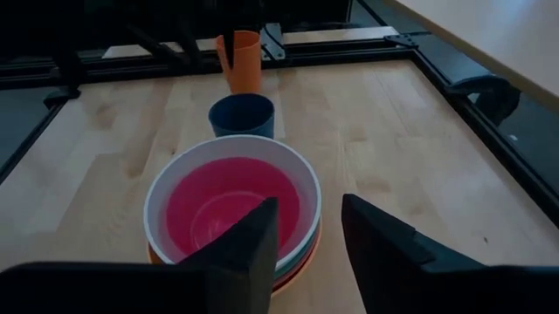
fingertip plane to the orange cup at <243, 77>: 43 centimeters
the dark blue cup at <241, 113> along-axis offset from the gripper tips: 27 centimeters
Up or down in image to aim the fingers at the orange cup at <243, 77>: up
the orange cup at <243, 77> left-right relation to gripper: left
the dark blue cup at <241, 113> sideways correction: left by 7 centimeters
